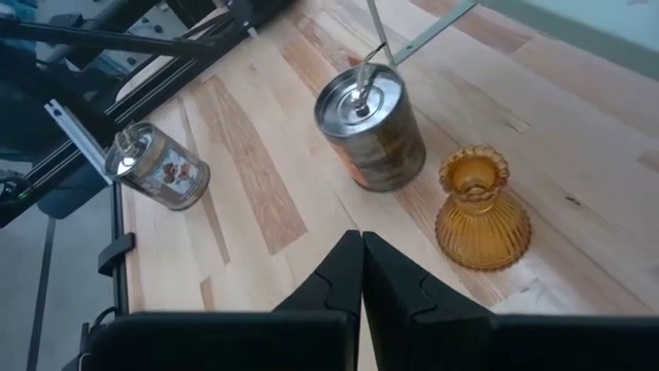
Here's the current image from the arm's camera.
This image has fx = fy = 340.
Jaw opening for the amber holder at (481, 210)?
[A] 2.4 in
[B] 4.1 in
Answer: A
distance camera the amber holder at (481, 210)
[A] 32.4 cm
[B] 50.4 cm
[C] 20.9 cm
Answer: C
